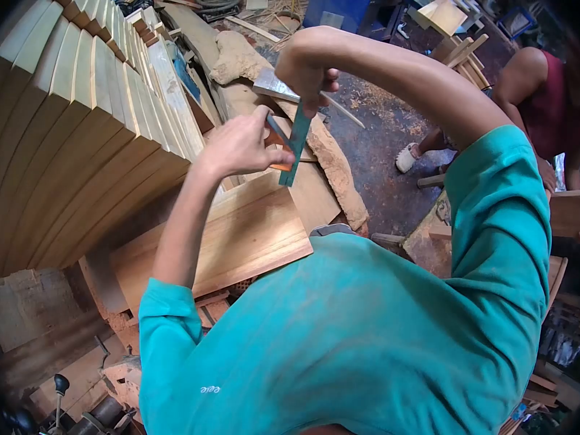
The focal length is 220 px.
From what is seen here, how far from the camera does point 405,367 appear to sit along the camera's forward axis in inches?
6.14

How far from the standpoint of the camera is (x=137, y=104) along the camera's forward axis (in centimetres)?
26.6

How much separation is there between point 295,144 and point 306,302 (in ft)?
0.842

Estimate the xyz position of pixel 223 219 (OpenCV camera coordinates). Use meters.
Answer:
(-0.145, 0.003, 0.471)

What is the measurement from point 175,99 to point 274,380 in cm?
67.3

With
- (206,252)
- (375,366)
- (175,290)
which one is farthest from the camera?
(206,252)

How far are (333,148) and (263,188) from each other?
74.7cm

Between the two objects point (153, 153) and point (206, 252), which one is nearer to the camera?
point (153, 153)

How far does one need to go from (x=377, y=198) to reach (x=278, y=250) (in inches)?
43.12

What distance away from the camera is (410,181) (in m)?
1.387

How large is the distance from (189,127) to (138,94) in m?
0.228

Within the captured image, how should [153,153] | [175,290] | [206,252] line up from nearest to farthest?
[175,290], [153,153], [206,252]

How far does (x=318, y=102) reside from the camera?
274 mm

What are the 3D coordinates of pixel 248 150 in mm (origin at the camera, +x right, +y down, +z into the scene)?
(-51, -84, 267)

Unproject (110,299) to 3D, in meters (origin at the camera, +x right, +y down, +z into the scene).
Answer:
(-0.551, 0.245, 0.484)

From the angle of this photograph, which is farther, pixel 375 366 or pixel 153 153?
pixel 153 153

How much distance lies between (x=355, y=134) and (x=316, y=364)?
143.8cm

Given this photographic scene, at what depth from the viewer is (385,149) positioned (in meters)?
1.377

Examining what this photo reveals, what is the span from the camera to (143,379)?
0.190 meters

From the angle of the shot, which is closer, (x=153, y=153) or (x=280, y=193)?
(x=153, y=153)

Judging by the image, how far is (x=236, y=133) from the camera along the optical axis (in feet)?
0.856

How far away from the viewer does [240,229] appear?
473 millimetres

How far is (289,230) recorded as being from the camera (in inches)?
18.63
